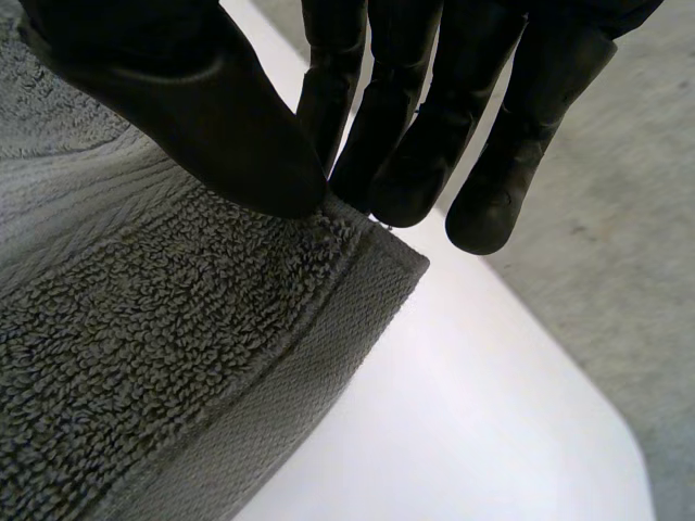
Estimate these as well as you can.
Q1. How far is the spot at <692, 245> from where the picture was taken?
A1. about 43.7 centimetres

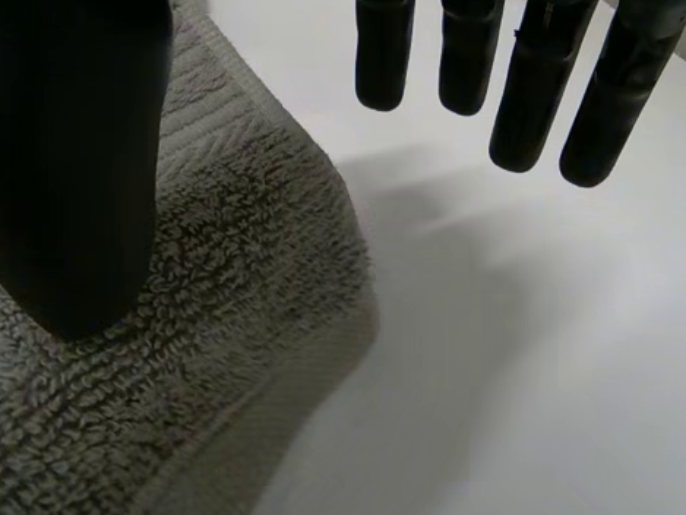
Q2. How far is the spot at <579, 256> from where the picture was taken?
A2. about 28.9 centimetres

